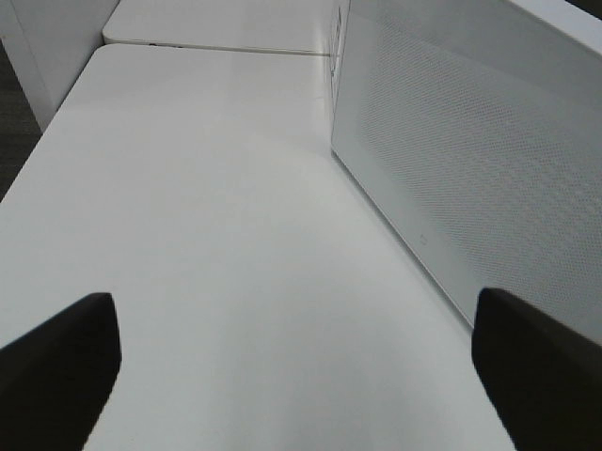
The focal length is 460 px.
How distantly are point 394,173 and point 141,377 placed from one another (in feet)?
0.876

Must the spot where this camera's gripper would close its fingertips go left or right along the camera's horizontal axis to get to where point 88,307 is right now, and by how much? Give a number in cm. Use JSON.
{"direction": "left", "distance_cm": 4.7}

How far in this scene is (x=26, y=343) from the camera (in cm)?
9.0

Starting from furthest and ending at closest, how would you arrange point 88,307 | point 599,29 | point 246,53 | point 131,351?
point 246,53
point 131,351
point 599,29
point 88,307

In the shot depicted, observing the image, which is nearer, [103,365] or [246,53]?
[103,365]

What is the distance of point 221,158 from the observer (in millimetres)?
515

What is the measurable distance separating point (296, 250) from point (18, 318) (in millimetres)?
235

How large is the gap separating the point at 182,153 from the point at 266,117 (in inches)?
4.45

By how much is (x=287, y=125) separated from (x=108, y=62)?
0.278 metres

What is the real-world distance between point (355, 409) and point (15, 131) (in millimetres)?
1537

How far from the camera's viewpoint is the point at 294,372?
354mm

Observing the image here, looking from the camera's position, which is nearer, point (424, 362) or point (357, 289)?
point (424, 362)

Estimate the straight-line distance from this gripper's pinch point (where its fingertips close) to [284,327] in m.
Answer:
0.268

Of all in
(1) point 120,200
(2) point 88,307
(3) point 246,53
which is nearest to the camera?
(2) point 88,307

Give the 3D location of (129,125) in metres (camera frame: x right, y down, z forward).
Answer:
(-0.200, -0.094, 0.550)

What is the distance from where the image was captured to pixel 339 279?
1.352ft

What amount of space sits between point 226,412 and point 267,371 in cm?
4.1

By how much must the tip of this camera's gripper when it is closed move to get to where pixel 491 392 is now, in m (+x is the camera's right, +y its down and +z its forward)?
(0.047, 0.014, -0.007)

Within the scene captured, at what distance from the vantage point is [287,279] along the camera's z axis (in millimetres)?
411

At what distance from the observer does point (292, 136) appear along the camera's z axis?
0.543m

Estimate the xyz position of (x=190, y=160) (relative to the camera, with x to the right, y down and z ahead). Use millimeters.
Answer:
(-120, -49, 511)

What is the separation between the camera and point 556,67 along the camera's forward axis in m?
0.242

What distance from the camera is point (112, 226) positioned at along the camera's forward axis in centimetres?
44.5

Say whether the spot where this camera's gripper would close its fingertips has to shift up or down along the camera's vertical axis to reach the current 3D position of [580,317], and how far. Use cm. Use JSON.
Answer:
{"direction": "down", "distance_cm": 3.4}

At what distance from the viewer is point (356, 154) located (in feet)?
1.575

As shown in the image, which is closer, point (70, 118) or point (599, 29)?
point (599, 29)

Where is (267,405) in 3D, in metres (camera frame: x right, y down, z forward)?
(-0.023, 0.145, 0.337)
